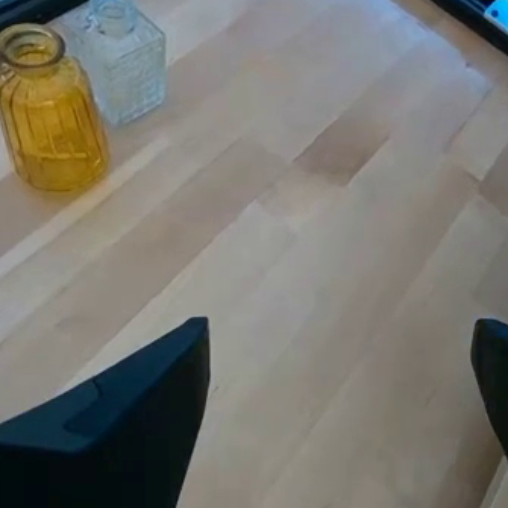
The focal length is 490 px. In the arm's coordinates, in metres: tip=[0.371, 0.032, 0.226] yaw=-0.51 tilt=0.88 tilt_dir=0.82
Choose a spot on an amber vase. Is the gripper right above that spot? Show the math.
Amber vase: at (40, 81)
Spot straight below the gripper: (213, 453)
Error right in the picture ~ -0.127 m
Error up in the picture ~ 0.188 m
Picture right, in the arm's axes = (cos(yaw), sin(yaw)) = (cos(-0.51), sin(-0.51)) = (0.873, -0.488)
Picture up, in the arm's axes = (-sin(yaw), cos(yaw)) = (0.488, 0.873)
Move = error right * picture right + error up * picture up = -0.127 * (0.873, -0.488) + 0.188 * (0.488, 0.873) = (-0.019, 0.226) m
Target = tip + move = (0.371, 0.032) + (-0.019, 0.226) = (0.352, 0.258) m
Distance to move = sqrt((-0.019)**2 + 0.226**2) = 0.227 m
Lined up (within 0.02 m)? 0.227 >= 0.02, so no
